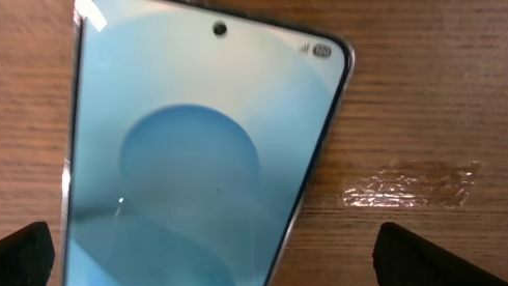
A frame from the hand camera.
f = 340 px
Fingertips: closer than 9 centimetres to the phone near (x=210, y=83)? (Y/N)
Y
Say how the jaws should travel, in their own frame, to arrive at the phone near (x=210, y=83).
left 0.1 centimetres, then up 4.1 centimetres, then forward 1.7 centimetres
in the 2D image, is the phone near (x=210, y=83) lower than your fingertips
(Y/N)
N
